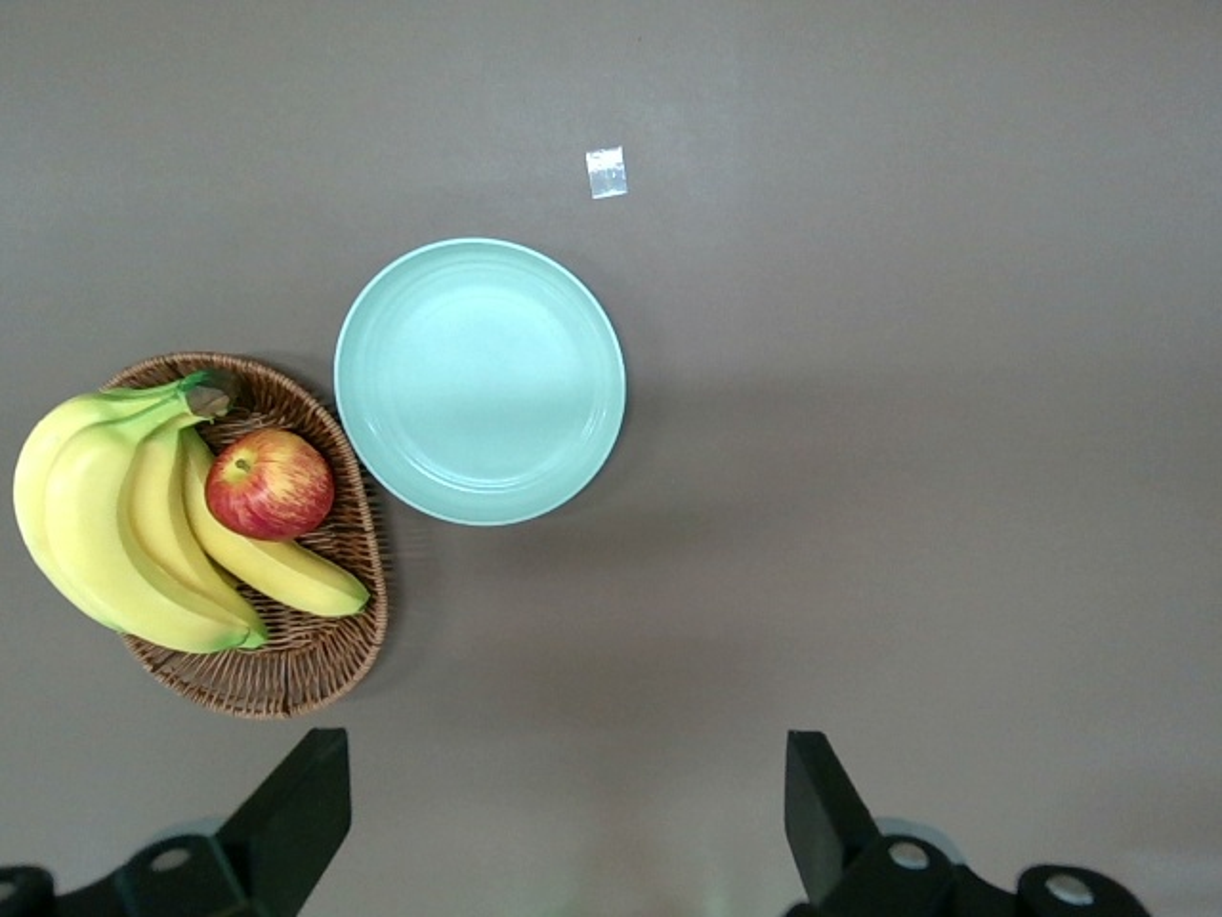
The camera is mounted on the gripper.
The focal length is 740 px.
Any idea how wide the mint-green plate at 482,386 is? -> 0.198 meters wide.
distance from the apple at 270,488 to the brown wicker basket at 312,660? -> Close to 0.167 meters.
